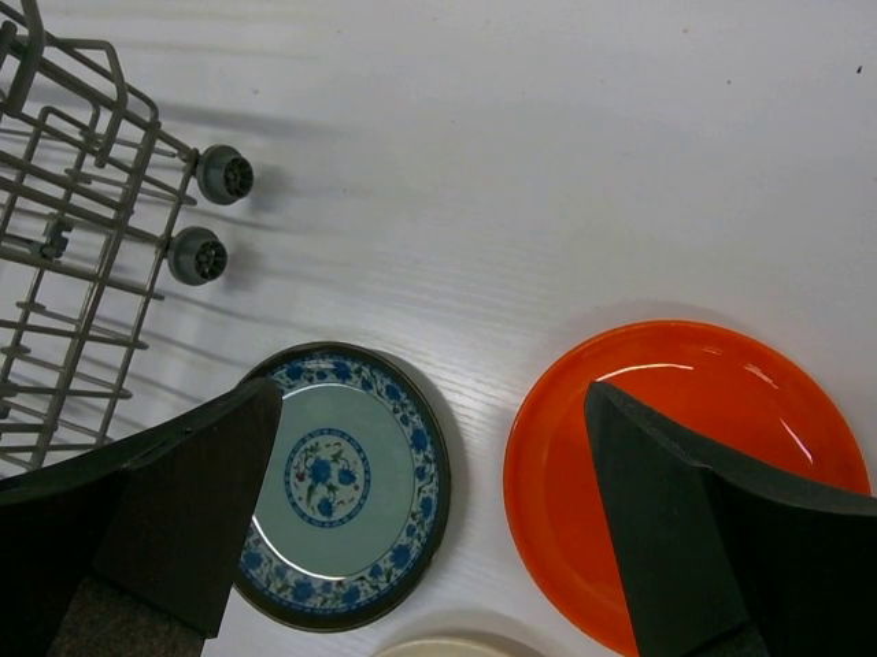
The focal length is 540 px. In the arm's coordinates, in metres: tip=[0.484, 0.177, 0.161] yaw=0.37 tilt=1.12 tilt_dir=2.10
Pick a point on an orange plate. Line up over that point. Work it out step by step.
Orange plate: pixel (562, 472)
Where the gripper would land: (515, 417)
Error right in the image ~ 0.022 m
Error up in the image ~ -0.027 m
Image right, in the arm's axes = (cos(yaw), sin(yaw)) = (cos(0.37), sin(0.37)) = (0.932, 0.362)
Image up, in the arm's axes = (-sin(yaw), cos(yaw)) = (-0.362, 0.932)
Move = error right * image right + error up * image up = 0.022 * (0.932, 0.362) + (-0.027) * (-0.362, 0.932) = (0.030, -0.017) m
Goal = tip + move = (0.484, 0.177) + (0.030, -0.017) = (0.514, 0.160) m
Distance to move = sqrt(0.030**2 + (-0.017)**2) = 0.034 m
Lined up to begin with (within 0.02 m)? 0.034 >= 0.02, so no
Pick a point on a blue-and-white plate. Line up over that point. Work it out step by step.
Blue-and-white plate: pixel (343, 479)
Where the gripper would land: (515, 417)
Error right in the image ~ -0.098 m
Error up in the image ~ -0.033 m
Image right, in the arm's axes = (cos(yaw), sin(yaw)) = (cos(0.37), sin(0.37)) = (0.932, 0.362)
Image up, in the arm's axes = (-sin(yaw), cos(yaw)) = (-0.362, 0.932)
Move = error right * image right + error up * image up = -0.098 * (0.932, 0.362) + (-0.033) * (-0.362, 0.932) = (-0.079, -0.066) m
Goal = tip + move = (0.484, 0.177) + (-0.079, -0.066) = (0.405, 0.111) m
Distance to move = sqrt((-0.079)**2 + (-0.066)**2) = 0.103 m
Lined up to begin with (within 0.02 m)? 0.103 >= 0.02, so no
